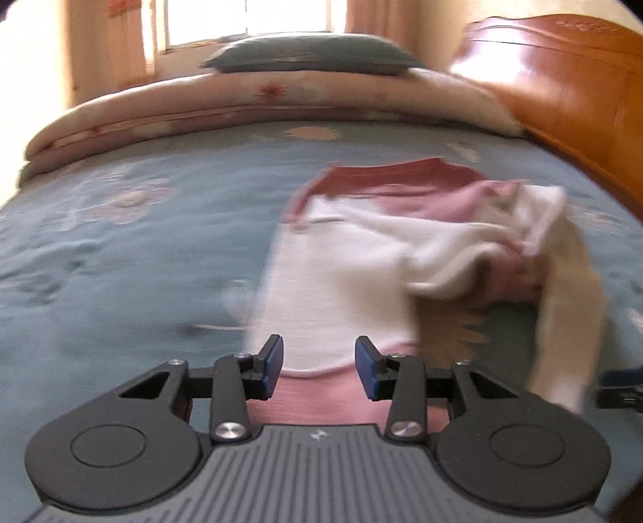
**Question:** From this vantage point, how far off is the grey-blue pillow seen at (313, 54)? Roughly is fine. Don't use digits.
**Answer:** Thirty inches

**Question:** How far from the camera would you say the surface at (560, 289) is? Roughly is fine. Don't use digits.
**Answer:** Nine inches

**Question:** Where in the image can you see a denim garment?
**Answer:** Denim garment not found

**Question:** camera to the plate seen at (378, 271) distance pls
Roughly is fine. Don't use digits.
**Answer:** No plate in this image

